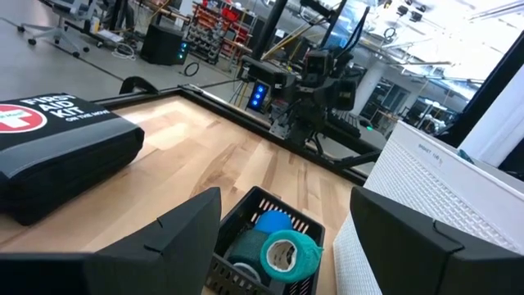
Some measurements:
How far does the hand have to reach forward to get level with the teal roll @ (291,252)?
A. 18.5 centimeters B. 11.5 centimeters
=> B. 11.5 centimeters
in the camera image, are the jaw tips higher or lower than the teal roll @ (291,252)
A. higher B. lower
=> A. higher
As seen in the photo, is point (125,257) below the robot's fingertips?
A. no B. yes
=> B. yes
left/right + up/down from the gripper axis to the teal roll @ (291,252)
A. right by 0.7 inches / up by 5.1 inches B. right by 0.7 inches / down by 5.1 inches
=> B. right by 0.7 inches / down by 5.1 inches
